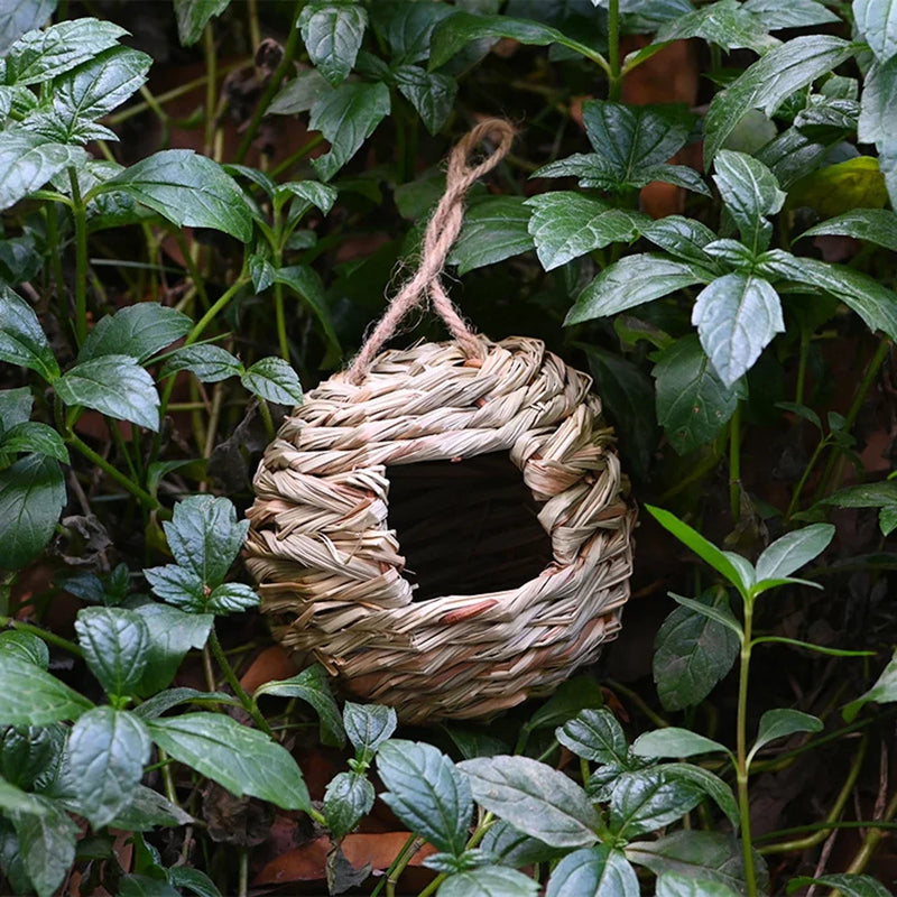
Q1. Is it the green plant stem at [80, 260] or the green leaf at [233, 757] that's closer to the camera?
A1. The green leaf.

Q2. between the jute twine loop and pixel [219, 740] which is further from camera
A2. The jute twine loop.

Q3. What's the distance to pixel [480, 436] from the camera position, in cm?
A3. 52.4 cm.

